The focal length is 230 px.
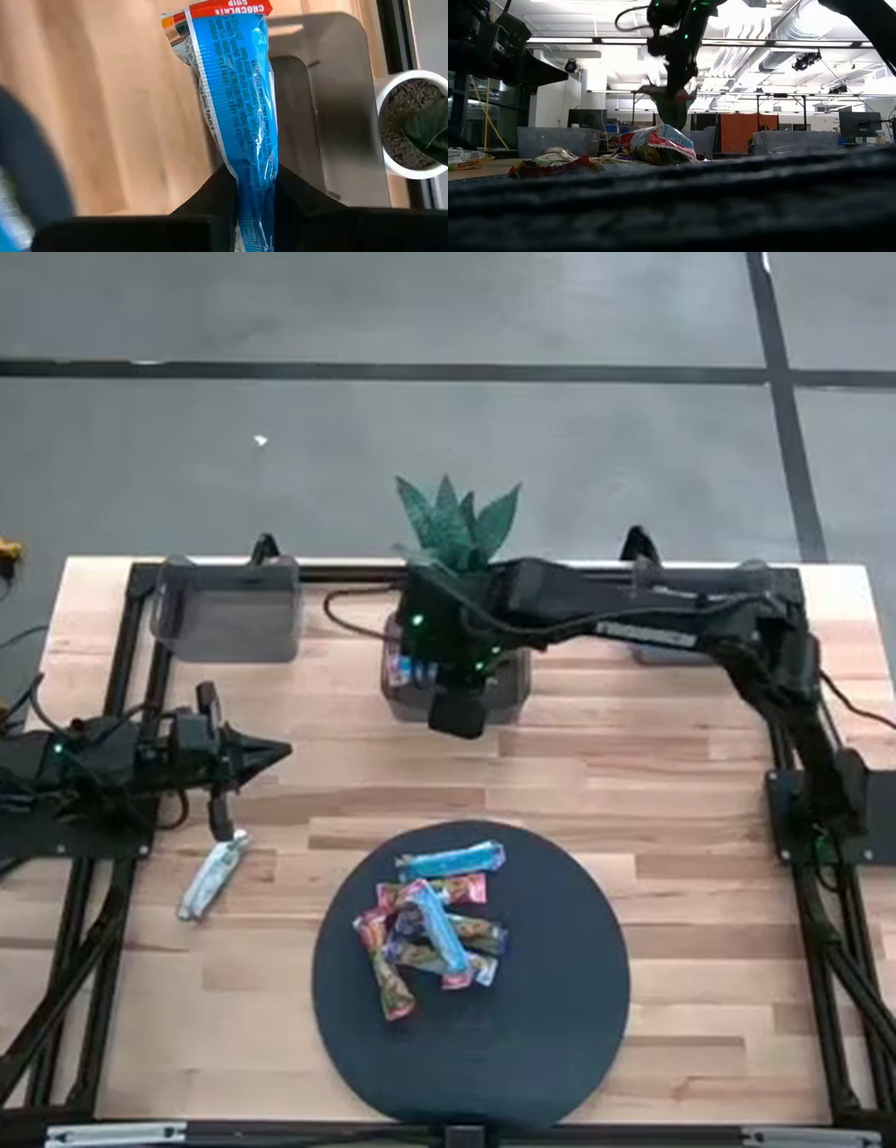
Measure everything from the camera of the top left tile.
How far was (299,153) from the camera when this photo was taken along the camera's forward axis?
259mm

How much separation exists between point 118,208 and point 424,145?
0.276 m

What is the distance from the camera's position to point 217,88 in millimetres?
80

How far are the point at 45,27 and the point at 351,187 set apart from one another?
337 mm

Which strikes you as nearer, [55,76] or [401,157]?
[401,157]

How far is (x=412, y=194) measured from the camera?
10.80 inches

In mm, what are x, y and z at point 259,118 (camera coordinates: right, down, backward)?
(12, -3, -80)

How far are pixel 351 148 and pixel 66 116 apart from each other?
277mm

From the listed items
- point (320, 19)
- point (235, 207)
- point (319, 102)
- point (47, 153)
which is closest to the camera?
point (235, 207)

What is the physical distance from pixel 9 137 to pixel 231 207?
0.834 ft

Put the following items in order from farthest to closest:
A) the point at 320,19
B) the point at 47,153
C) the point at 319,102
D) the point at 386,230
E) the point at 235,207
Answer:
the point at 319,102
the point at 47,153
the point at 320,19
the point at 235,207
the point at 386,230

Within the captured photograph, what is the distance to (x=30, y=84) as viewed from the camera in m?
0.219

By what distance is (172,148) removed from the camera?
238 mm

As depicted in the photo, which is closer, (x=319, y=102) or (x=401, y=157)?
(x=401, y=157)

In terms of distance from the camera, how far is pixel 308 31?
0.198m

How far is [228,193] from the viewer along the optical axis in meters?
0.068

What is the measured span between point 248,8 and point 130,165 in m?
0.200

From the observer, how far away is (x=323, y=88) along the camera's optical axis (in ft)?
0.812

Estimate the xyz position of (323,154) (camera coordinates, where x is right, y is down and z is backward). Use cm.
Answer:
(11.3, 3.2, -25.8)

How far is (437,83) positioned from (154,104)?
0.260 m

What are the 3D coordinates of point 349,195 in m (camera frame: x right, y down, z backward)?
(0.126, 0.070, -0.228)

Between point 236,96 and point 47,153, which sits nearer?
point 236,96

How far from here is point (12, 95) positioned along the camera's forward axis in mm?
217
